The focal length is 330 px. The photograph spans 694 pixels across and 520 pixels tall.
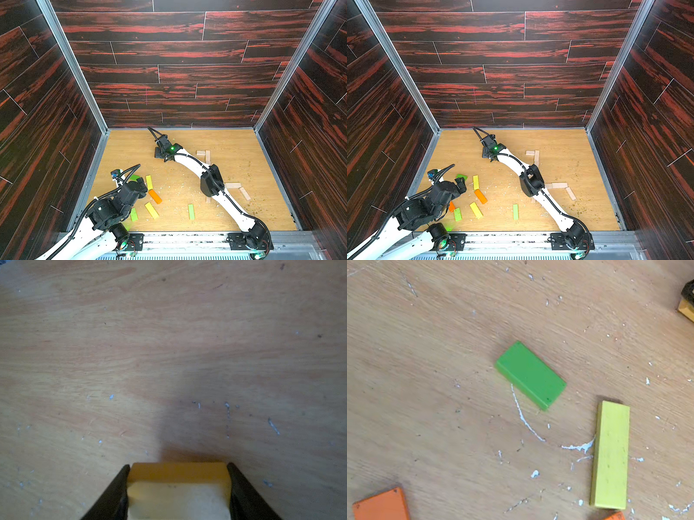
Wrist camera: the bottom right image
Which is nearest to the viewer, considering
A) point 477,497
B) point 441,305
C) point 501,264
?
point 477,497

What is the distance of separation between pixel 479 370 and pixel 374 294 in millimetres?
110

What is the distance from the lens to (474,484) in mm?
282

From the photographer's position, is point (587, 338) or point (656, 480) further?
point (587, 338)

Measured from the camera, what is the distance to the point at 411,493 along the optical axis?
276mm

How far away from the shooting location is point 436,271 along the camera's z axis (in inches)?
13.42

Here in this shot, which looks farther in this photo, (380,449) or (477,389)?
(477,389)

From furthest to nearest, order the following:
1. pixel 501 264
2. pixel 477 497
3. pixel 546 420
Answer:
pixel 501 264 > pixel 546 420 > pixel 477 497

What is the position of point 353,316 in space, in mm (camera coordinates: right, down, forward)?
(-133, -59, 317)

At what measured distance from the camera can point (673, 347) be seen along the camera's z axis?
34.8 cm

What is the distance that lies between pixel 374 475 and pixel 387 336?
108mm

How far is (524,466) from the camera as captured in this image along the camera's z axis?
290mm

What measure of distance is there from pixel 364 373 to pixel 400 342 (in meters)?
0.034

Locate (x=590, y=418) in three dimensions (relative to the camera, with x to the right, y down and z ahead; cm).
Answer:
(6.9, 2.5, 31.0)

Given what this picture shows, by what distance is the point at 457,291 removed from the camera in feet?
1.105

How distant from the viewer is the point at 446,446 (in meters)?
0.289

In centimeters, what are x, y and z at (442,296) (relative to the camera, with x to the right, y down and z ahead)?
(-6.8, -8.3, 33.3)

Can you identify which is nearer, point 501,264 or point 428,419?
point 428,419

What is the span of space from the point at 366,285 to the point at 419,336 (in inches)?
2.49

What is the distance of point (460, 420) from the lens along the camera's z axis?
0.297 m

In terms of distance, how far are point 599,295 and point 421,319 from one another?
180 mm

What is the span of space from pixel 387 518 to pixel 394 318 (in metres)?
0.155

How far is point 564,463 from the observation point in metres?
0.295
